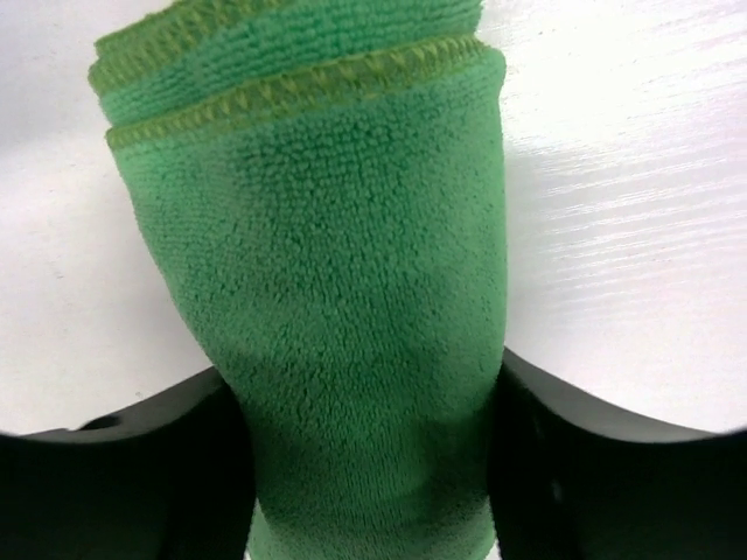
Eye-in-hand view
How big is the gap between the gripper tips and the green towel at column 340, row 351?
Around 6.7 centimetres.
